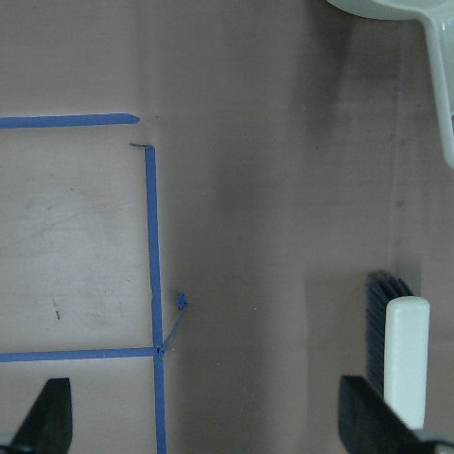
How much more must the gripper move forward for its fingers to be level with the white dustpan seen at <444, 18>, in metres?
I'd say 0.214 metres.
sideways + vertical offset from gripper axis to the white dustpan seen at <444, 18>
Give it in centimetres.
The gripper should go 20.1 centimetres right and 20.3 centimetres up.
